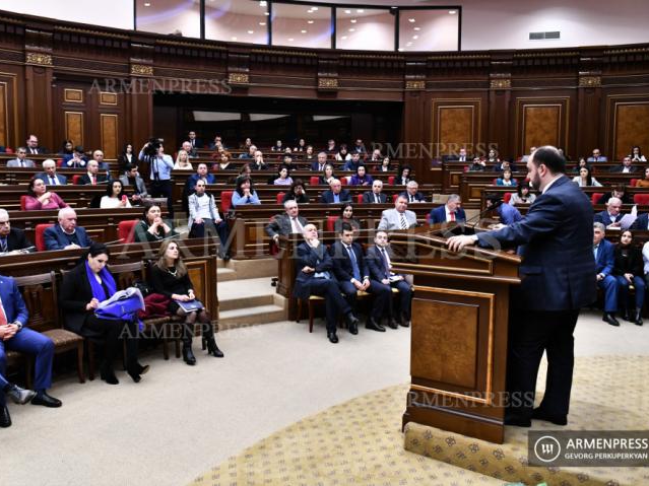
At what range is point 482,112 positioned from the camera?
1388cm

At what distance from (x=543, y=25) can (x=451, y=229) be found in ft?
42.9

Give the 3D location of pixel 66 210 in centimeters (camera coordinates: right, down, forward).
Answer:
(-236, -30, 521)

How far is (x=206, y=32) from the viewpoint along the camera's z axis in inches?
519

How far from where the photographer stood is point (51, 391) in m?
4.07

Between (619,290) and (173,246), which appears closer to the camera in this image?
(173,246)

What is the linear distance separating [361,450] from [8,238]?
12.3ft

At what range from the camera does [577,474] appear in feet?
8.18

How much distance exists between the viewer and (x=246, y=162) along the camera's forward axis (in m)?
10.6

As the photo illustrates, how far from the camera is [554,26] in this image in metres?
14.2

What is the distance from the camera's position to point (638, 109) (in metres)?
13.2

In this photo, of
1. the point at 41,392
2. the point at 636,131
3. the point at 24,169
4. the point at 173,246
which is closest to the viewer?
the point at 41,392

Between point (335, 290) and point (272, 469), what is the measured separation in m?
2.91

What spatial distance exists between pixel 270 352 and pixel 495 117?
34.8 feet

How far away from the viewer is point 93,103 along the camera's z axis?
11.6 m

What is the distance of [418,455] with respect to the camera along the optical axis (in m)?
2.87

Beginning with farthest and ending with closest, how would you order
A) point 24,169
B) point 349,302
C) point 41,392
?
point 24,169 > point 349,302 > point 41,392

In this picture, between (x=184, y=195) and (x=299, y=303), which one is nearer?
(x=299, y=303)

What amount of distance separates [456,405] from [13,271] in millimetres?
3353

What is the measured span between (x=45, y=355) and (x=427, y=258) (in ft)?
8.78

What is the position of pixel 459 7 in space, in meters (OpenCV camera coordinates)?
(3.36, -5.87, 14.44)

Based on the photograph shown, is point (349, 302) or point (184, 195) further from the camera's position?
point (184, 195)

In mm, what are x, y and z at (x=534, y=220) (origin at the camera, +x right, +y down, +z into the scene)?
(965, -103, 2670)
